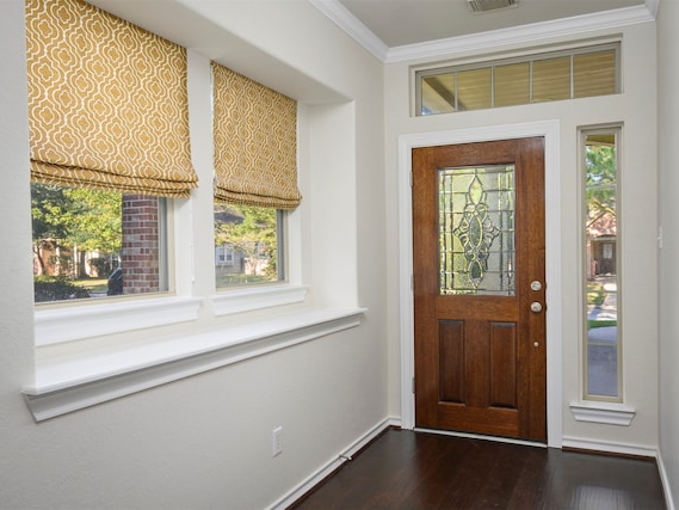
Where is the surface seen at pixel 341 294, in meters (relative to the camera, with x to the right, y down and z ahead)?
(0.02, 0.24, 3.56)

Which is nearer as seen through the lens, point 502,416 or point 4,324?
point 4,324

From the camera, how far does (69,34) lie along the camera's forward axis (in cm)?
205

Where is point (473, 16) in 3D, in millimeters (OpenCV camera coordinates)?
(768, -1371, 3332)

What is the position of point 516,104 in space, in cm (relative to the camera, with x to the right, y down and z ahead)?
(111, -95, 365)

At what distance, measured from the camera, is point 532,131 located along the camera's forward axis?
3540mm

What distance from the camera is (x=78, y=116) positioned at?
205 cm

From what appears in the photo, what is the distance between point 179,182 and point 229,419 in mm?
1011

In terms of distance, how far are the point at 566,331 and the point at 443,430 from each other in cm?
102

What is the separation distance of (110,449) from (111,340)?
1.45 feet

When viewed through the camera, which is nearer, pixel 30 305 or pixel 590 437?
pixel 30 305

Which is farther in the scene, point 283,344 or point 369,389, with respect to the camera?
point 369,389

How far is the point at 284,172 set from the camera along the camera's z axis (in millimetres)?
3322

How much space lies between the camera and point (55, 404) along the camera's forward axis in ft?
5.43

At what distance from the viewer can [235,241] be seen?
300cm

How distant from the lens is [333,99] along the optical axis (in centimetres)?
343

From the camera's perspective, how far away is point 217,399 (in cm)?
234

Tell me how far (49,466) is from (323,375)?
166 centimetres

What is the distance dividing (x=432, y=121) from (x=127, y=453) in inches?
109

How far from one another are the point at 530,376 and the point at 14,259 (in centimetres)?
297

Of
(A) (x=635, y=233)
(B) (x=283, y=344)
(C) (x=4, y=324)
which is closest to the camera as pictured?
(C) (x=4, y=324)

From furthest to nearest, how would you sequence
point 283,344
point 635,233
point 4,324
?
point 635,233, point 283,344, point 4,324

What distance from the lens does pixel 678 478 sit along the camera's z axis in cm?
231
